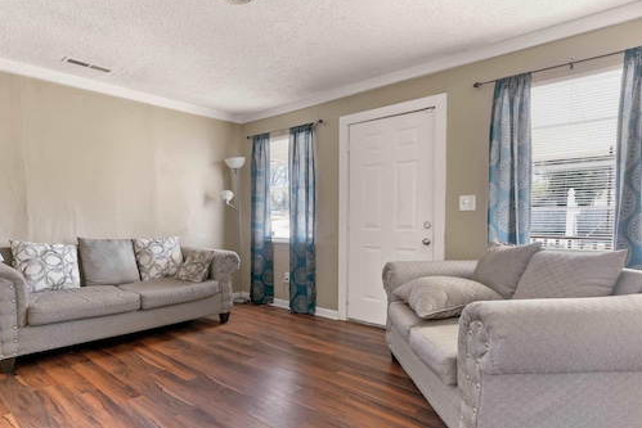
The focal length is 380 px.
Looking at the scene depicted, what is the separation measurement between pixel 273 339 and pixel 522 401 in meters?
2.19

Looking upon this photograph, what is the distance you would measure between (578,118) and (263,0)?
2289mm

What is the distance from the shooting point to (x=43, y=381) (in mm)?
2382

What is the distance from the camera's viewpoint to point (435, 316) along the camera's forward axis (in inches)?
87.2

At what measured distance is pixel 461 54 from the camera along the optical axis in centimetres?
325

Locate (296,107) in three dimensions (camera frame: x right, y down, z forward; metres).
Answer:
(-0.30, -1.25, 4.45)

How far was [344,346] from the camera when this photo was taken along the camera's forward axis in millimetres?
3180

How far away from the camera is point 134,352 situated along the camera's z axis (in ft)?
9.67

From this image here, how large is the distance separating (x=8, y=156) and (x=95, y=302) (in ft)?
5.14

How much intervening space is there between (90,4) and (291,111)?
2455 mm

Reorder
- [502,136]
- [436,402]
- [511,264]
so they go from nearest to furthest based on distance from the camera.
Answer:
[436,402] < [511,264] < [502,136]

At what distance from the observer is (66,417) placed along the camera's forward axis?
195 cm

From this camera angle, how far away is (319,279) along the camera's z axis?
4226 mm

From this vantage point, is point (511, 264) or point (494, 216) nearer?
point (511, 264)

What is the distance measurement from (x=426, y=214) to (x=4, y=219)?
3.72m

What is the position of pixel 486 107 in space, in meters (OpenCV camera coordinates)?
(1.32, -0.85, 3.13)

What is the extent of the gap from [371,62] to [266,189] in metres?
2.01

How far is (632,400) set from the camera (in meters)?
1.56

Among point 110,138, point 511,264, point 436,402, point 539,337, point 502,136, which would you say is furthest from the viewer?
point 110,138

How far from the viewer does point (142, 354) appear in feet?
9.58

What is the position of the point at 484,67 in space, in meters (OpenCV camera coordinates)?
(1.31, -1.18, 3.16)

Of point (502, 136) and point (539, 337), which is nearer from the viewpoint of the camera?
point (539, 337)

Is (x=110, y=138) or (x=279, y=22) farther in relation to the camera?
(x=110, y=138)
